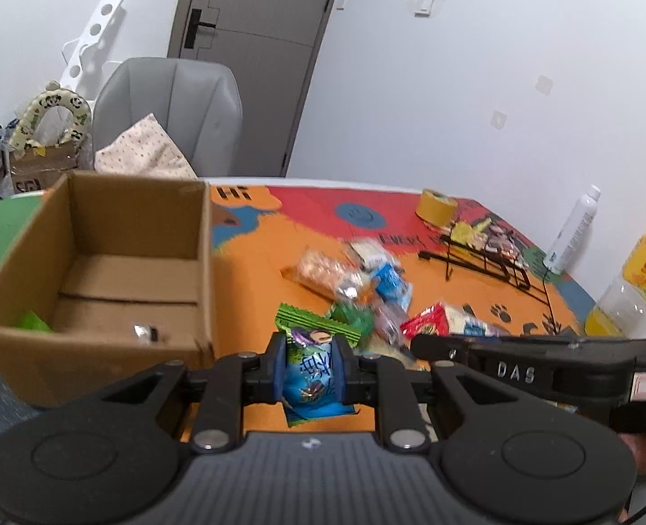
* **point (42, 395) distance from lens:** 15.1 cm.
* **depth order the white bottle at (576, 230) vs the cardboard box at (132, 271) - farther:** The white bottle.
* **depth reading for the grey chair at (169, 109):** 90.0 cm.
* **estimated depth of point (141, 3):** 113.8 cm.
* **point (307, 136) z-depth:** 194.8 cm.
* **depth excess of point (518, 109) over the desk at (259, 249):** 38.8 cm.
